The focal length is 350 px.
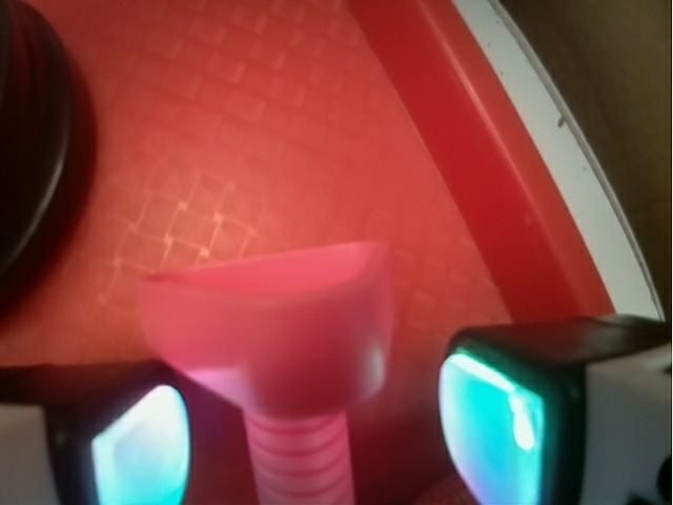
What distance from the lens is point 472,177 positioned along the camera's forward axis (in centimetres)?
8.7

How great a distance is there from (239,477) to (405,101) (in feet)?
0.337

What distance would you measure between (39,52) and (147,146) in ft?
0.098

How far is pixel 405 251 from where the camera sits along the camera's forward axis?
89mm

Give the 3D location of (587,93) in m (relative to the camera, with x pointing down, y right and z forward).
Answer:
(-0.058, 0.095, 0.113)

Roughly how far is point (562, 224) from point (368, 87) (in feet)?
0.199

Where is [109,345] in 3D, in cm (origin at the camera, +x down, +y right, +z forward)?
(1.9, -4.6, 7.3)

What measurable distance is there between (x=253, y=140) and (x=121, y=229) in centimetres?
3.8

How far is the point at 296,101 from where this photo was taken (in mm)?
90

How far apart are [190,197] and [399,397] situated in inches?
2.71

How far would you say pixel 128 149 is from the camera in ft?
0.262

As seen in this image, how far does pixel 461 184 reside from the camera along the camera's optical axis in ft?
0.297

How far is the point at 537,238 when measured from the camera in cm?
7.9

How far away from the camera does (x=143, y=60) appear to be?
84 millimetres

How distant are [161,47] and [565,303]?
11.8 centimetres

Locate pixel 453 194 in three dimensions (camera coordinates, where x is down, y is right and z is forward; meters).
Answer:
(-0.017, 0.036, 0.093)

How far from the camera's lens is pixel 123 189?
0.078m

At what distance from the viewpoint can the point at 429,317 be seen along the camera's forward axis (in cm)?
8.7
